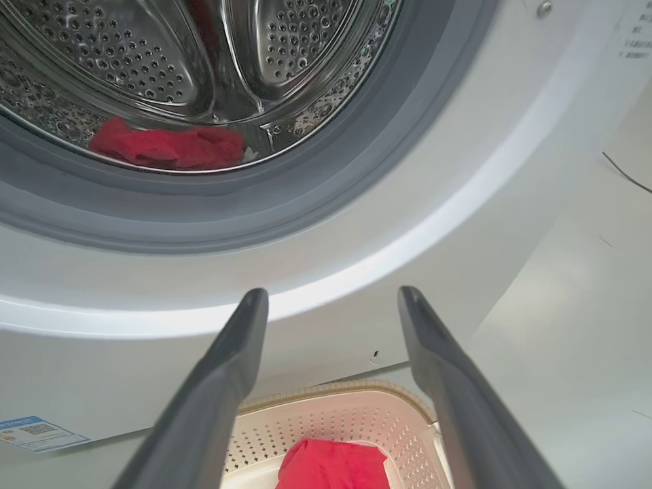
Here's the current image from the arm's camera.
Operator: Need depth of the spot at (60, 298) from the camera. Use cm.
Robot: 22.0 centimetres
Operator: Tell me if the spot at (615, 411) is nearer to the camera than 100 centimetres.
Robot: yes
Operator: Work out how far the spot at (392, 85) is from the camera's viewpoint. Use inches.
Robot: 7.5 inches
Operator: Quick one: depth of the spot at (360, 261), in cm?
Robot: 27.2 centimetres
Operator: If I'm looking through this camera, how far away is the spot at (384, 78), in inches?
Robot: 7.7 inches
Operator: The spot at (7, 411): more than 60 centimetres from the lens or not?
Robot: no
